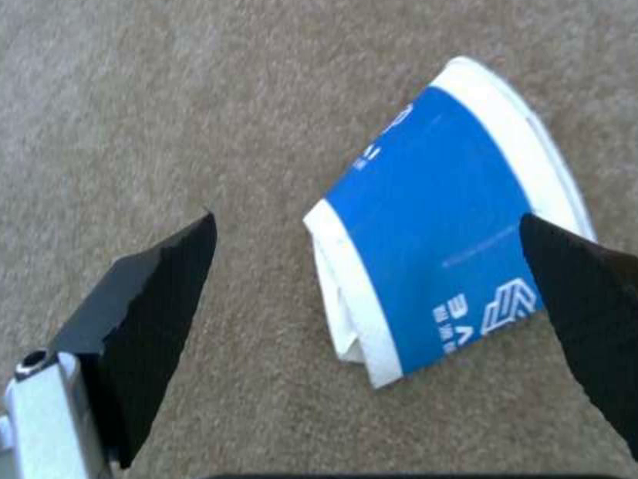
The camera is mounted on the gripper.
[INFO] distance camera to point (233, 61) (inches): 9
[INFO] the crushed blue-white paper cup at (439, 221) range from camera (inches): 6
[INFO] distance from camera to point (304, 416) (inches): 7
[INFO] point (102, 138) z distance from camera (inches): 9
